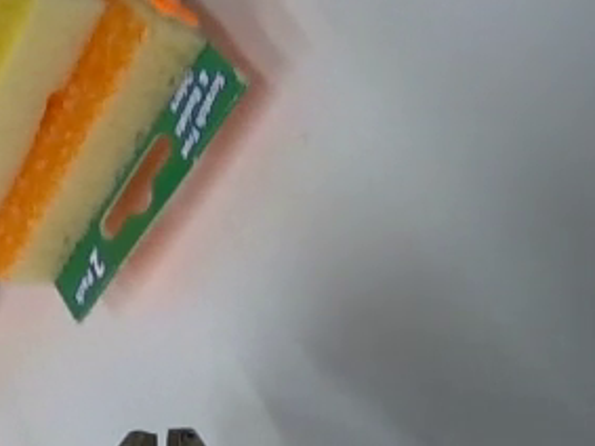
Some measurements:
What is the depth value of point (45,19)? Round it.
Roughly 14 centimeters.

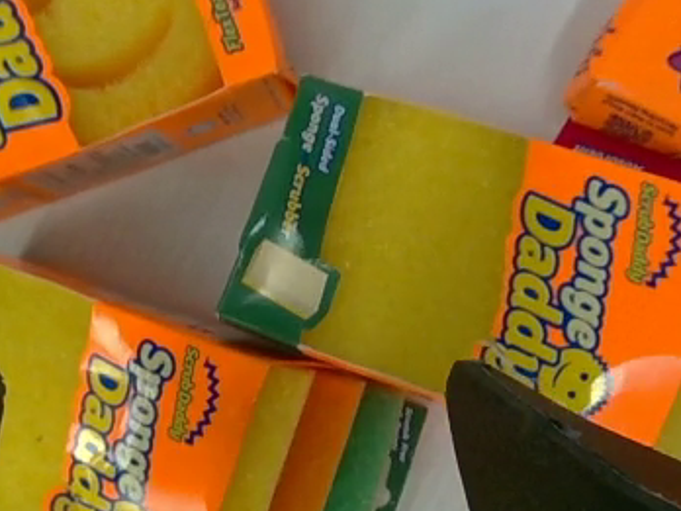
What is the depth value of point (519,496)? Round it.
Roughly 12 centimeters.

